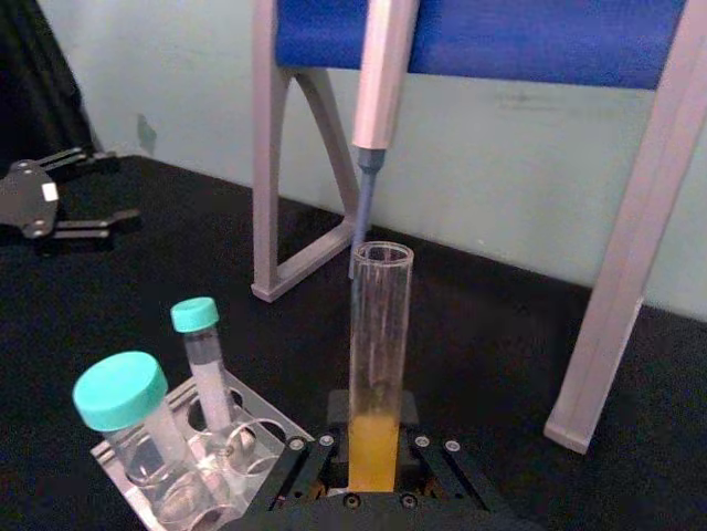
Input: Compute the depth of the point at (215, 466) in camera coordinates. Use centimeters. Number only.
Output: 23
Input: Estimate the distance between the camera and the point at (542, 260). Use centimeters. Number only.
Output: 42
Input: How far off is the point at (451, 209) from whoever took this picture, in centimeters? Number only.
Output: 46
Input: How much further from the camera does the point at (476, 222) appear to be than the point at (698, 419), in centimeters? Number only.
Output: 17
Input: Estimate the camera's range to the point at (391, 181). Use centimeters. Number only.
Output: 48
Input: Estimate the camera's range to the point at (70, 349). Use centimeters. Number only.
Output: 38
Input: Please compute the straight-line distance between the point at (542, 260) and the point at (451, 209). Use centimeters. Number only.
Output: 10
